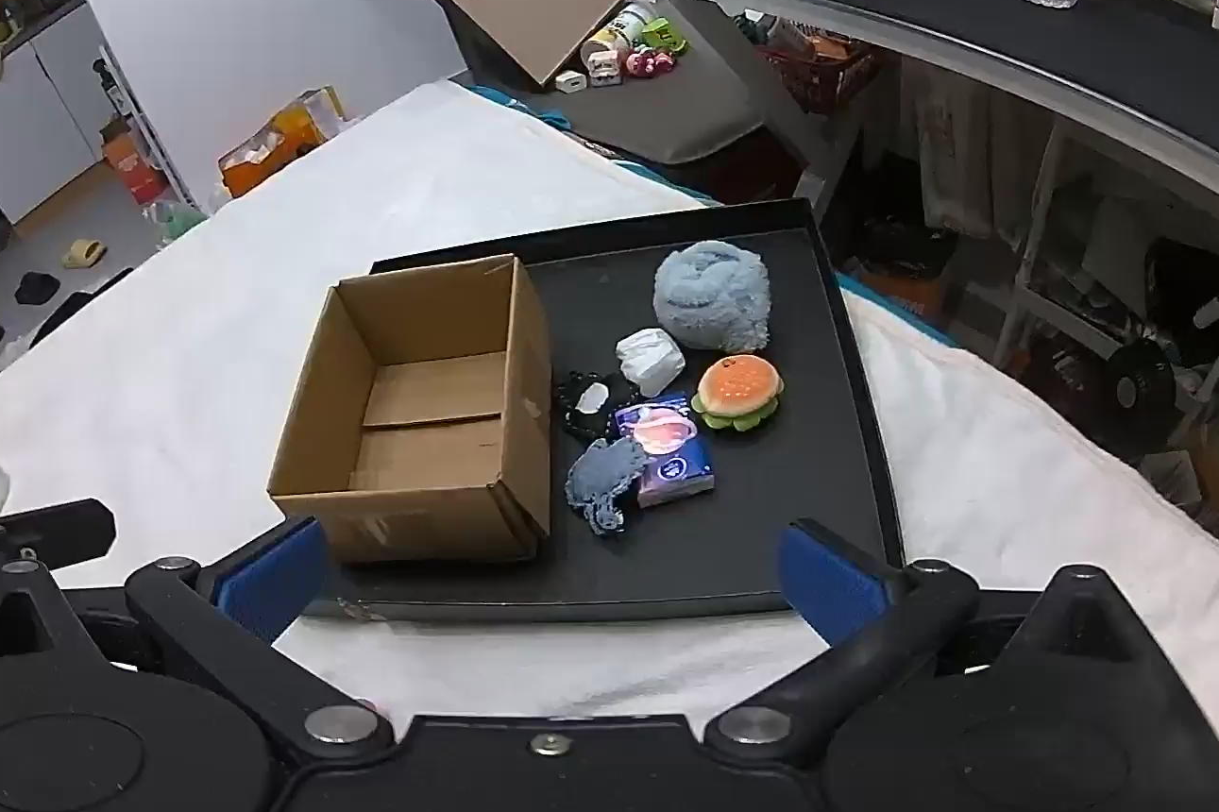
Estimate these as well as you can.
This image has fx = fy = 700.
the fluffy blue-grey ball at column 712, row 302 measured width:
9 centimetres
